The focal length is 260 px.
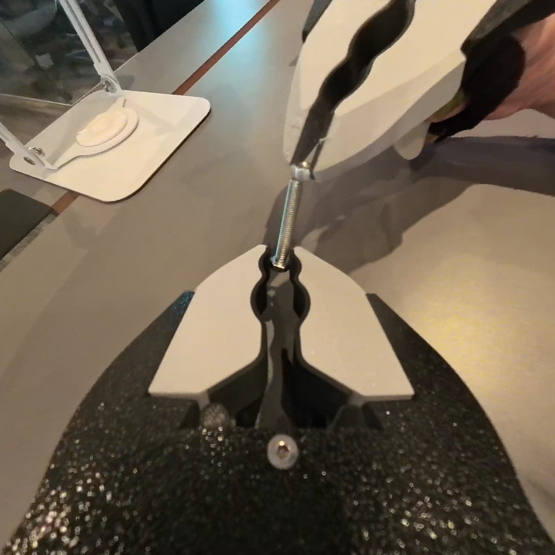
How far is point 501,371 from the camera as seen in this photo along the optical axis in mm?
130

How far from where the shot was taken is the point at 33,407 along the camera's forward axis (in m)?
0.171

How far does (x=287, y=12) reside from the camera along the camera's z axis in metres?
0.386

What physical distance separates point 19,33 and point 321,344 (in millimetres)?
3269

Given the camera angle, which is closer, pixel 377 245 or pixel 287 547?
pixel 287 547

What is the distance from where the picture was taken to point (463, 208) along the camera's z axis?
0.175m

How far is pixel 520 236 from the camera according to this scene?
158mm

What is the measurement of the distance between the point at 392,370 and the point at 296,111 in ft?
0.319

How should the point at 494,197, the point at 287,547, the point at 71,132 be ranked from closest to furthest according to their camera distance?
the point at 287,547
the point at 494,197
the point at 71,132

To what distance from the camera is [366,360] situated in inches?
2.85

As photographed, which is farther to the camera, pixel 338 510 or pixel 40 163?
pixel 40 163

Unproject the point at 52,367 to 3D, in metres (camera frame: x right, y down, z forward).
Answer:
(-0.150, 0.060, 0.181)

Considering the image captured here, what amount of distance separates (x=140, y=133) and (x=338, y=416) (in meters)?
0.350

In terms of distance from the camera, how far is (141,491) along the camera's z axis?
0.152 ft

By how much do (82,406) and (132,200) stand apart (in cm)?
23.0

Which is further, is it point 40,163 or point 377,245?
point 40,163

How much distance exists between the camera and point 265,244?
194 millimetres

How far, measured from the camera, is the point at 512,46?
8.8 cm

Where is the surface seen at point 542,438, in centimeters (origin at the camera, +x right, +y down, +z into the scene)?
(11.5, 6.9, 11.6)

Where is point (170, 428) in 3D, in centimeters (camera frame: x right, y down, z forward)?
(-2.3, 3.2, 5.8)

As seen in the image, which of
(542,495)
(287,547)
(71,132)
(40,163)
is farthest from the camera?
(71,132)

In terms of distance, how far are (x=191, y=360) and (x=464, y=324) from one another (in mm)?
143

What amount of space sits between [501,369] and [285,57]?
1.272 feet
